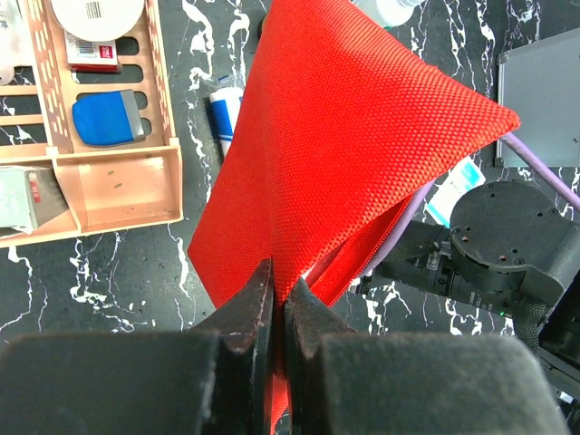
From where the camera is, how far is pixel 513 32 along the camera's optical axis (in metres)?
0.492

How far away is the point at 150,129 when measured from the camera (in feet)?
1.093

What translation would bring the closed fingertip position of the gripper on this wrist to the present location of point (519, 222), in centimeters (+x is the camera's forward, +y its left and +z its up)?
(5.0, -13.5, 1.7)

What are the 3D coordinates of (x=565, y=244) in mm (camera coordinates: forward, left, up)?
(185, -148, -13)

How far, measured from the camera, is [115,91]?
12.38 inches

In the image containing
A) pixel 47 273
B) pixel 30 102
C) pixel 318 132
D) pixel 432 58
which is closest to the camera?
pixel 318 132

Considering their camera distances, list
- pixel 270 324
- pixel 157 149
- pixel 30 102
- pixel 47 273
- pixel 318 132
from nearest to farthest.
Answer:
pixel 270 324 < pixel 318 132 < pixel 157 149 < pixel 30 102 < pixel 47 273

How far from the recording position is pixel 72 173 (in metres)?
0.290

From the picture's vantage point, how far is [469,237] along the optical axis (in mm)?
206

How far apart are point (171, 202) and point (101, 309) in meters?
0.124

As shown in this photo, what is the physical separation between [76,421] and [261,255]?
4.30 inches

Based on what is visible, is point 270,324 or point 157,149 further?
point 157,149

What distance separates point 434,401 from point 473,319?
23.51 inches

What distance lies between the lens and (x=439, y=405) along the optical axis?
0.096 feet

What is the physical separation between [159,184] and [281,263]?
26.7cm

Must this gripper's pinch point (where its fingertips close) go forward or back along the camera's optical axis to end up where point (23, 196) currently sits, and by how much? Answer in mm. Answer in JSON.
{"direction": "forward", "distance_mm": 38}

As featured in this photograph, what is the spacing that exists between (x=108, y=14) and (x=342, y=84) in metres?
0.249

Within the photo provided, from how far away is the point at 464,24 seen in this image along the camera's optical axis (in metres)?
0.458

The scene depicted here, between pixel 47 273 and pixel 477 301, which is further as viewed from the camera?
pixel 47 273

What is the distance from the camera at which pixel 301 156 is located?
0.367 feet

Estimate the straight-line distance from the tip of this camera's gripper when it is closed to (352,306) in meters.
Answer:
0.328

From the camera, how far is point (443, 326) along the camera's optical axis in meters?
0.518

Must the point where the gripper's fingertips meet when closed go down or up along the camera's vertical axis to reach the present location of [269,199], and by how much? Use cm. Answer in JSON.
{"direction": "up", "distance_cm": 2.6}

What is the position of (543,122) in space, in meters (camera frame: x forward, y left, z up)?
(0.441, -0.327, 0.122)

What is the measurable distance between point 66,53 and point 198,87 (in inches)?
4.42

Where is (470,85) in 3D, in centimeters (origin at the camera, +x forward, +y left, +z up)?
(47.7, -25.4, 18.2)

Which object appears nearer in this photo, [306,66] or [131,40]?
[306,66]
